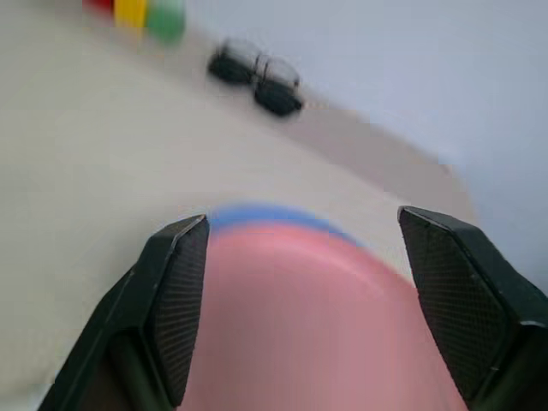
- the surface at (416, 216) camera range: 9.1 centimetres
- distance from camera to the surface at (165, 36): 47.5 centimetres
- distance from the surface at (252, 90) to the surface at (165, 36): 14.3 centimetres
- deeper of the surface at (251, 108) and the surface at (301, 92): the surface at (301, 92)
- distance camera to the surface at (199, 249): 9.1 centimetres
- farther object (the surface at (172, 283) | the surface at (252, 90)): the surface at (252, 90)
